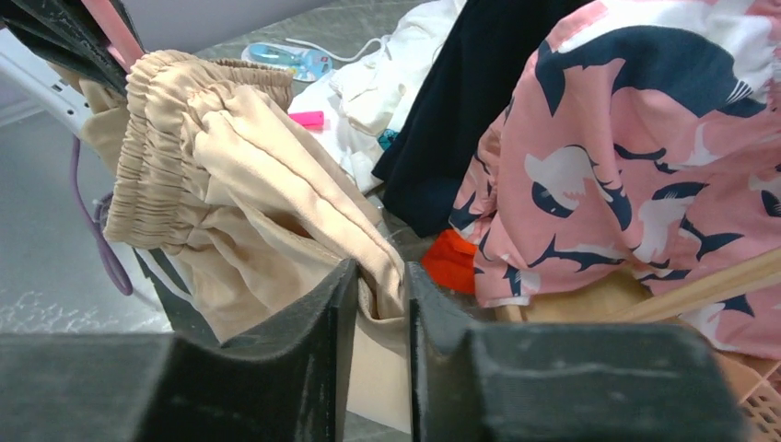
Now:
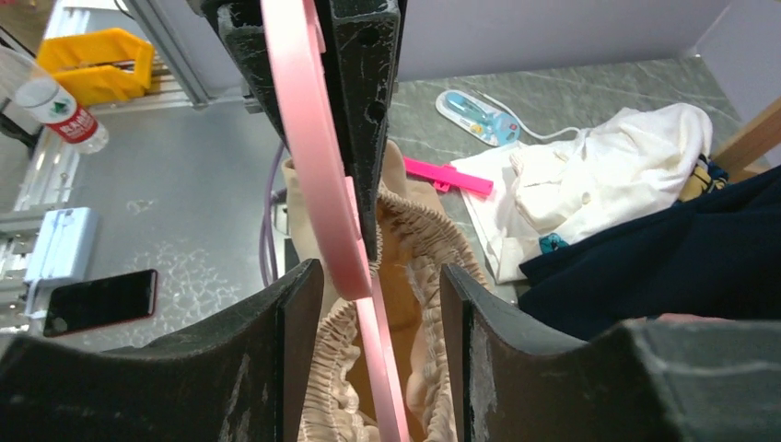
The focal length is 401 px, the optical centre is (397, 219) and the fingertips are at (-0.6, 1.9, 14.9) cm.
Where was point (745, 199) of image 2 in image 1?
[476, 0]
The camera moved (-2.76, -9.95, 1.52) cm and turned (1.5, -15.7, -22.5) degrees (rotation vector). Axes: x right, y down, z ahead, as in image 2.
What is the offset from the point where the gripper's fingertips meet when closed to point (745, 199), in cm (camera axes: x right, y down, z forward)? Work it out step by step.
In image 1: (476, 0)
Lens distortion: small
Corrected for the turn = (476, 0) rotated by (-1.5, 15.7, 22.5) degrees = (685, 61)
Disparity in y = 61 − 199 = -138 px
Pixels from centre = 61 − 219 = -158 px
Depth = (focal length × move down − pixels from centre × move ahead) ÷ disparity = (401 × (-9.95) − (-158) × 1.52) ÷ (-138) = (-3989.95 − (-240.16)) ÷ (-138) = -3749.79 ÷ (-138) = 27.2 cm
Right of the camera ≈ 24.0 cm
Down from the camera ≈ -1.4 cm
Offset = (right, down, depth) − fingertips = (24.0, -1.4, 27.2) − (-0.6, 1.9, 14.9) = (24.6, -3.3, 12.3) cm
Between the fingers? no
